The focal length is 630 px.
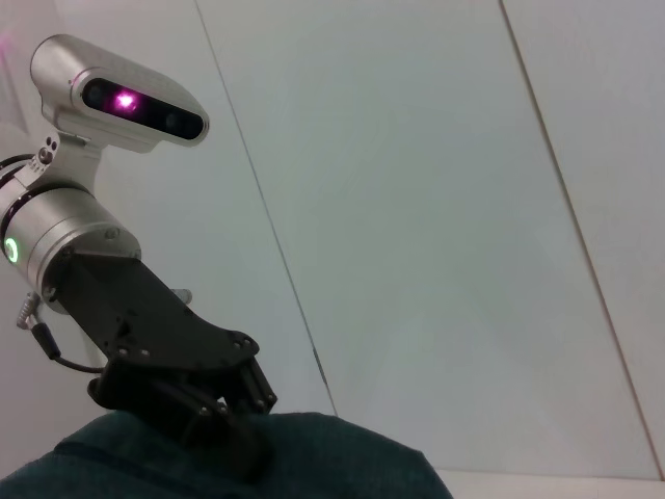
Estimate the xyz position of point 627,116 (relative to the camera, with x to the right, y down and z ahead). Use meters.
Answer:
(0.196, -0.092, 0.432)

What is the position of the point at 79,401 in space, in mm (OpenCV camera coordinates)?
(-538, 311, 1316)

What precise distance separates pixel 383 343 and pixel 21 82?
985 millimetres

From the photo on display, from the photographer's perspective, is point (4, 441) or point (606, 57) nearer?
point (606, 57)

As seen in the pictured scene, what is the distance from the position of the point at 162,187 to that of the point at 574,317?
636mm

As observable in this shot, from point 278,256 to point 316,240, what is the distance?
78 mm

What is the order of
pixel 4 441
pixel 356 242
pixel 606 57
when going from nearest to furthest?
pixel 606 57
pixel 356 242
pixel 4 441

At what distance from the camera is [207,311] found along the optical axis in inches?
36.44

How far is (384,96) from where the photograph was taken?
57.8cm

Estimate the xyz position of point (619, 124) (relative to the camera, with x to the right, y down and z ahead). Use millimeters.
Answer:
(193, -88, 437)

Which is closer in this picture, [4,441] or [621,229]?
[621,229]

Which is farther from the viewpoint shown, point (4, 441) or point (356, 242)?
point (4, 441)

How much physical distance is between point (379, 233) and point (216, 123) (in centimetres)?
28.8

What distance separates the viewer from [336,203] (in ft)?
2.17

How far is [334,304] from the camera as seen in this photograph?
2.324 ft

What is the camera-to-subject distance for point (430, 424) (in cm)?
65.1

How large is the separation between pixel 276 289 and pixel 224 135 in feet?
0.66

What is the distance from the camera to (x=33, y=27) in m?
1.12

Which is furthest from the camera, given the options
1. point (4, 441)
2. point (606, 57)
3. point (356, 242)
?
point (4, 441)

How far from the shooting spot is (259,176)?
0.75 meters

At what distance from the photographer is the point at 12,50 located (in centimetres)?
122.6

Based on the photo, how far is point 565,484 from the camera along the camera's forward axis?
53.8 cm

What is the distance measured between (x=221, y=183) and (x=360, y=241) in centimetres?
25.0
